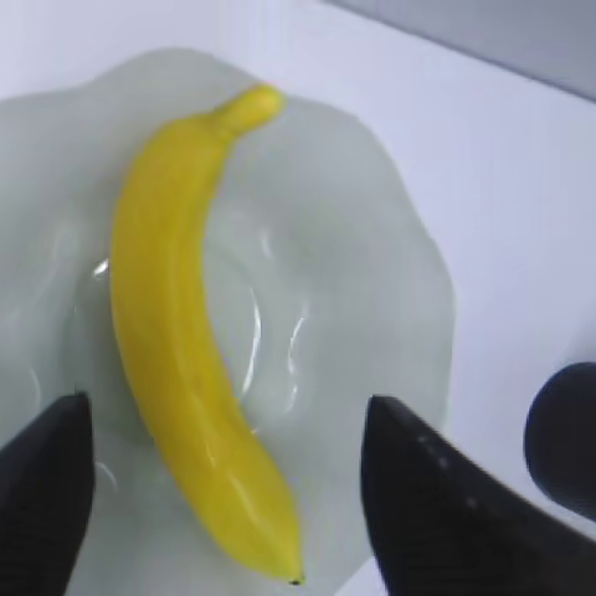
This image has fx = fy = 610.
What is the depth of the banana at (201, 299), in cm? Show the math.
Real size ≈ 16.5 cm
Edge pixels: (193, 116), (212, 535)
Size in the image = √((212 - 193)² + (535 - 116)²) = 419 px
Depth = focal length × real size / size in the image = 610 × 16.5 / 419 = 24.0 cm
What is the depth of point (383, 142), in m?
0.300
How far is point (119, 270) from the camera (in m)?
0.239
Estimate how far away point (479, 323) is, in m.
0.319
